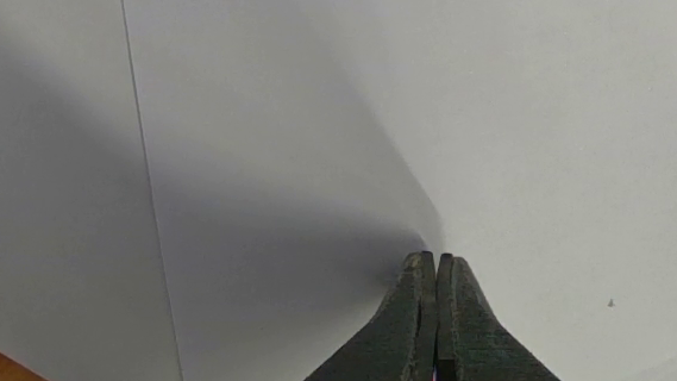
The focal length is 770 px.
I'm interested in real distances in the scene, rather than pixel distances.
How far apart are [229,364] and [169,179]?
0.04 m

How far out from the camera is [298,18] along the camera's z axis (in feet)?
0.41

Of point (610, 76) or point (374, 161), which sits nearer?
point (374, 161)

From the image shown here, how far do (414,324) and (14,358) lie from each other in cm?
5.9

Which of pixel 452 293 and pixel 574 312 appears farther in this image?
pixel 574 312

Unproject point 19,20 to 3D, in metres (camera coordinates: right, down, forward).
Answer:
(-0.041, -0.022, 0.106)

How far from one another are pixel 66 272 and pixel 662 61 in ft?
0.44

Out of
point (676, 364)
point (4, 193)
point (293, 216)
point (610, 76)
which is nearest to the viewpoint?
point (4, 193)

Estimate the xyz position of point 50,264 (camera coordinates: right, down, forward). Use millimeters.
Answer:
(-41, 11, 117)

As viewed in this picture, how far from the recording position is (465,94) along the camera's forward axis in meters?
0.15

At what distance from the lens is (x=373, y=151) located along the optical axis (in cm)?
13.9

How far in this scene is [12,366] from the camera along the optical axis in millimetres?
119

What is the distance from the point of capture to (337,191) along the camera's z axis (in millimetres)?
138

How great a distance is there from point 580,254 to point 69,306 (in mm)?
112

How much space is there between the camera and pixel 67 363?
0.12m

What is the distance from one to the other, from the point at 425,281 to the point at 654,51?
8.6 centimetres

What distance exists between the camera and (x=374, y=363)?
0.09m

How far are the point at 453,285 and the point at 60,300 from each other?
0.06 meters

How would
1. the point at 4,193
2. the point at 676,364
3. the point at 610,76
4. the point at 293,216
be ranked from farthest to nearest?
the point at 676,364, the point at 610,76, the point at 293,216, the point at 4,193

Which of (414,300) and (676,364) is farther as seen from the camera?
(676,364)

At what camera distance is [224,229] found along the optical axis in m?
0.13

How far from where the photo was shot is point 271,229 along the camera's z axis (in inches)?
5.27

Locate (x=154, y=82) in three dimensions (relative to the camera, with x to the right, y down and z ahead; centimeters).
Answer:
(-2.6, -1.6, 11.7)
